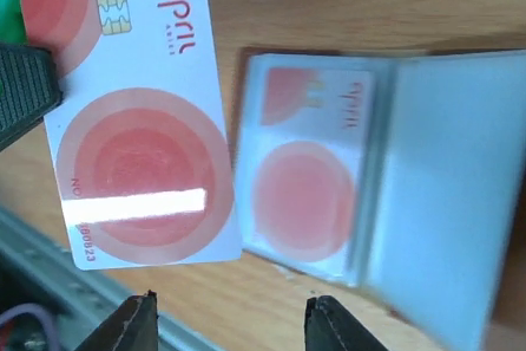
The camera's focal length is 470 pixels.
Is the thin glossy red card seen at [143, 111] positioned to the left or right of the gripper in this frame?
Left.
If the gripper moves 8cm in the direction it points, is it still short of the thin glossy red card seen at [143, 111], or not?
No.
